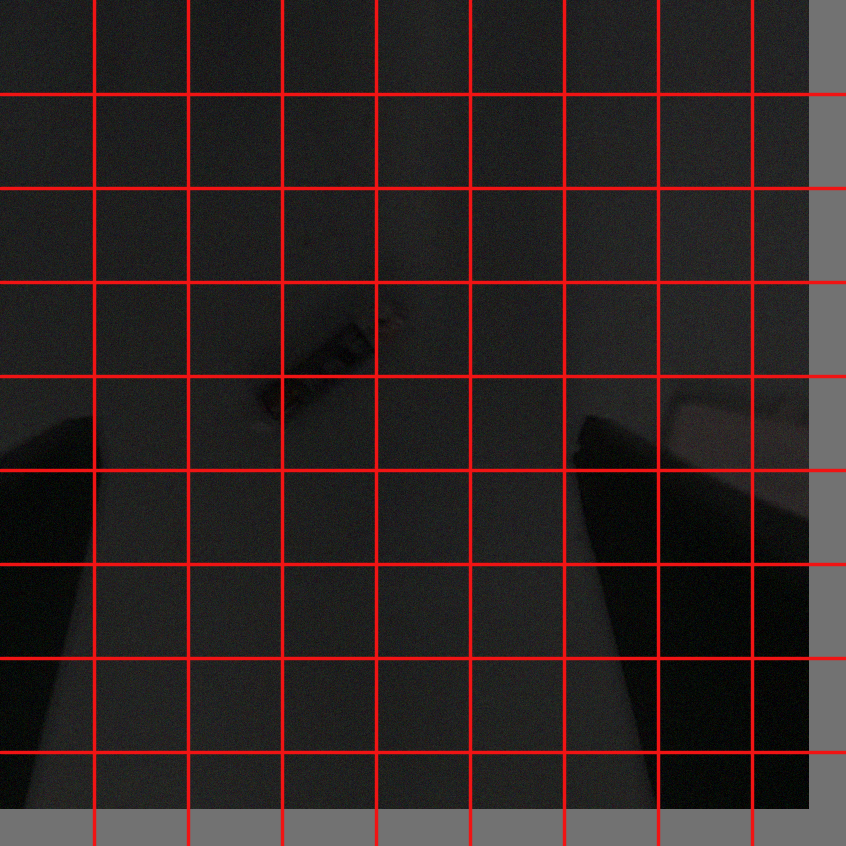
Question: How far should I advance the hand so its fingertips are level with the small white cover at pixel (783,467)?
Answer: Around 1.7cm

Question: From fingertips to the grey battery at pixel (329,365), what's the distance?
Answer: Around 4.7cm

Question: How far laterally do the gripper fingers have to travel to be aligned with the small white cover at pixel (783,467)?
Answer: Right by 10.0cm

